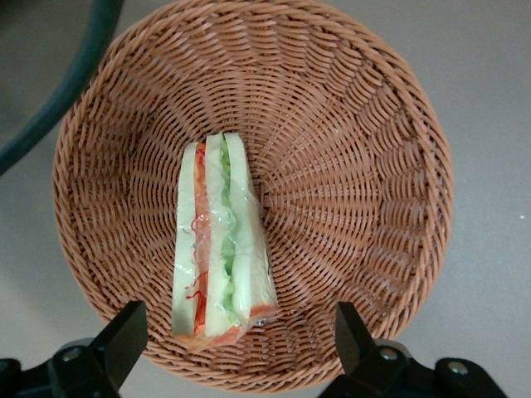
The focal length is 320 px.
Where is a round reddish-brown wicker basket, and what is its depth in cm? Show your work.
Location: (365, 165)
Opposite edges: (54, 196), (452, 196)
Apparent size = 452 - 54 = 398 px
Real size ≈ 29.4 cm
Distance = focal length * real size / apparent size = 320 * 29.4 / 398 = 23.6 cm
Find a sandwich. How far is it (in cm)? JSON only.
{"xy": [220, 249], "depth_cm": 19.1}
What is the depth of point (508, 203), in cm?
25.9
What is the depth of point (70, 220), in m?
0.254
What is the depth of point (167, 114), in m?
0.274
